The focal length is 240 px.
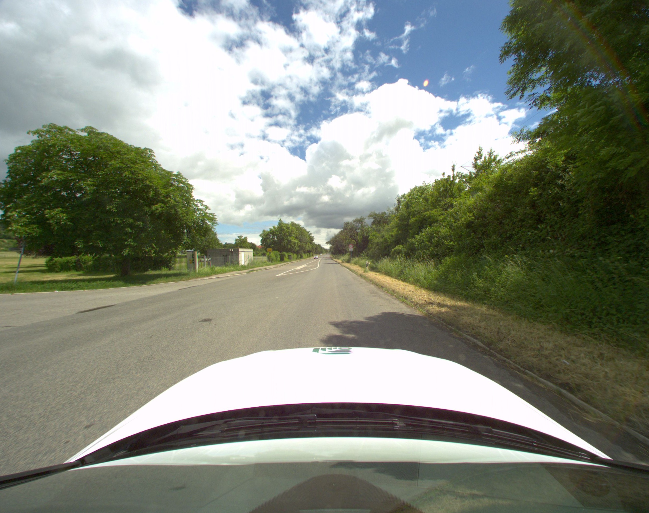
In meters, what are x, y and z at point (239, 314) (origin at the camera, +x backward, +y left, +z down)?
(-6.35, 2.33, 1.54)

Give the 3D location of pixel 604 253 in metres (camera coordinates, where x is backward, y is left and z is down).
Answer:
(-5.37, -6.09, -0.04)

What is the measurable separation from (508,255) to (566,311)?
145 inches

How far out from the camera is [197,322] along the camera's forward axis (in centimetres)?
571

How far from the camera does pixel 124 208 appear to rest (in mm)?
14574

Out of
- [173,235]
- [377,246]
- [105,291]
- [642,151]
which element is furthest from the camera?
[377,246]

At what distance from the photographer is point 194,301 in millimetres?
8723

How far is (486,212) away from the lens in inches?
423

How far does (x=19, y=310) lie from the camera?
8.15 m

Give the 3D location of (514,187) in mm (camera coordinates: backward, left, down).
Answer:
(-9013, -6881, -2455)

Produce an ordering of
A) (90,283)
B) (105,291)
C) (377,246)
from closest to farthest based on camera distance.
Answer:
1. (105,291)
2. (90,283)
3. (377,246)

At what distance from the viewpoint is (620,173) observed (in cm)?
508

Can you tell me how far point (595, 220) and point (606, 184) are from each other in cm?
84

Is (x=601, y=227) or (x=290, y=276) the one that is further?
(x=290, y=276)

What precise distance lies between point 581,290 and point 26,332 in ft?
38.8

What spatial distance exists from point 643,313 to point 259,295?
31.0 ft

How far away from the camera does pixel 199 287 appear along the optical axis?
1312 centimetres

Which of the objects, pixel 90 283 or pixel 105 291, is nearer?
pixel 105 291

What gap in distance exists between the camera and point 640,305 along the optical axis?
382cm

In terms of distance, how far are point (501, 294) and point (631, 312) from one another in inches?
106

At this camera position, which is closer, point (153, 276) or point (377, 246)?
point (153, 276)

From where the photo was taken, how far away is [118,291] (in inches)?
481

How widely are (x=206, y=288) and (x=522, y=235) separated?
1370cm
